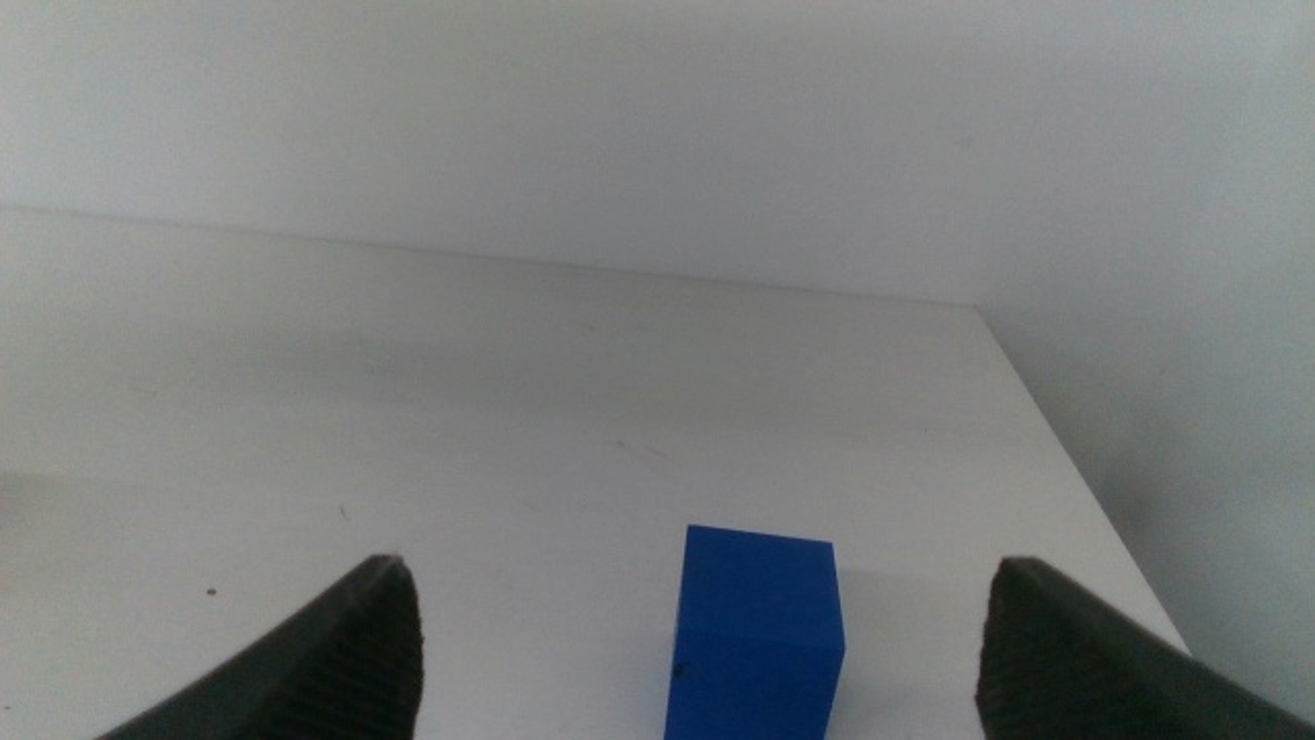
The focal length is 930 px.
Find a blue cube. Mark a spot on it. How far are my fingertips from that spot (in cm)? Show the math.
Where the fingertips would meet: pixel (701, 625), depth ~ 11.9 cm
Blue cube: pixel (759, 625), depth ~ 26.7 cm
Forward = object depth - fingertip depth = 26.7 - 11.9 = 14.8 cm
Right of the fingertips ~ 2.6 cm
Down from the fingertips ~ 4.0 cm
Total distance = sqrt(forward**2 + right**2 + down**2) = sqrt(14.8**2 + 2.6**2 + 4.0**2) = 15.5 cm
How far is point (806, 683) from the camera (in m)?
0.268
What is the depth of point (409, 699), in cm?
11.4
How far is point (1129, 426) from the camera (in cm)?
68.9
